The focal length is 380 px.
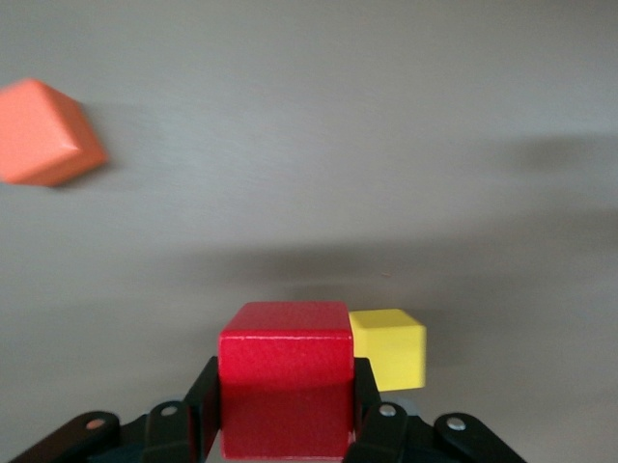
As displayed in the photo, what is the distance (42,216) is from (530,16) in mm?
426

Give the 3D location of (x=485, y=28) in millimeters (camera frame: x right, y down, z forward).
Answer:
(146, -175, 313)

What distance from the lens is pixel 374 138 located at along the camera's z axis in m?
0.308

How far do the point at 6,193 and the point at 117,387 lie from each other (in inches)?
6.63

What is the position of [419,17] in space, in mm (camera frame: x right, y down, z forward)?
(88, -178, 304)

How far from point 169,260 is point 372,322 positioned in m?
0.165

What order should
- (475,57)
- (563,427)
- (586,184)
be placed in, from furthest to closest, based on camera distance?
(563,427)
(586,184)
(475,57)

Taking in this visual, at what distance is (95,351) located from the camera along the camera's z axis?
29.1 cm

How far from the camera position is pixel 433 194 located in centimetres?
32.0

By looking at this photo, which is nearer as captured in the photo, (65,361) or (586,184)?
(65,361)

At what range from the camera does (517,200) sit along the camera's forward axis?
33.3cm

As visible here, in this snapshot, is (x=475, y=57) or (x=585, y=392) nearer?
(x=475, y=57)

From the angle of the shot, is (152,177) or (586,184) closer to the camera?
(152,177)

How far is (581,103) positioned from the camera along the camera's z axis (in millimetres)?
332

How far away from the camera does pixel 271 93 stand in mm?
293

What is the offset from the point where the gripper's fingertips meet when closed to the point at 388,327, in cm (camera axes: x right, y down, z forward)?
(6.7, 0.5, 11.1)

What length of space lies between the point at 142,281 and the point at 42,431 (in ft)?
0.464

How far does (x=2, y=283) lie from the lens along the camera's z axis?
277 mm

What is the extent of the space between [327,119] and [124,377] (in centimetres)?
26.4

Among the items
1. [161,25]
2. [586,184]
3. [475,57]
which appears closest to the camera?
[161,25]

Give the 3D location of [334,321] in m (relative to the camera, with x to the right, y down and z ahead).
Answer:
(0.009, 0.035, 0.153)

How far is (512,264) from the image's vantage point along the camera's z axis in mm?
338

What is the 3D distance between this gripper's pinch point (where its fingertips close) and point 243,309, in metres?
0.037

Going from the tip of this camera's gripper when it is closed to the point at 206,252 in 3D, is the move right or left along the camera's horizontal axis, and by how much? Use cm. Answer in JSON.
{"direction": "left", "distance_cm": 7.4}

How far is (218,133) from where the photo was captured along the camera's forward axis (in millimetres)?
290

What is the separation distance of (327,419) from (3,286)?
0.904 ft

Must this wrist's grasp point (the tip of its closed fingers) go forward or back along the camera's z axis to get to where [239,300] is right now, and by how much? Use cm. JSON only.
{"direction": "forward", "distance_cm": 14.0}
